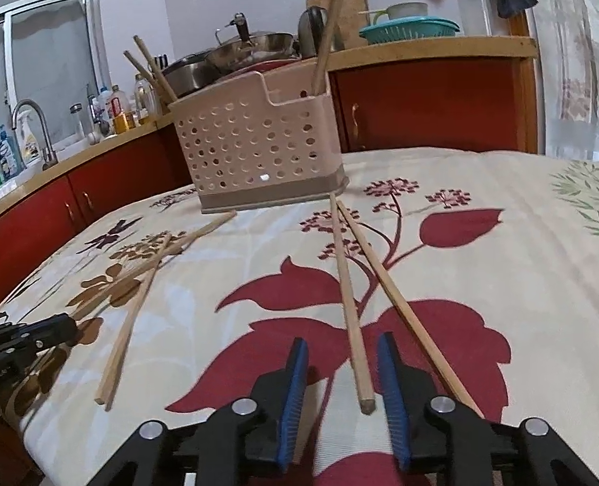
The surface at x=128, y=225 and the surface at x=298, y=325: distance? (in mm) Number only. -> 429
I'd like the distance from the camera to the surface at x=522, y=255. (in mm) Number only. -> 159
Compare the depth of the surface at x=275, y=38 and the surface at x=298, y=325. Which is farther? -> surface at x=275, y=38
I'd like the distance from the camera to the surface at x=240, y=178. (in mm) Number only. -> 341
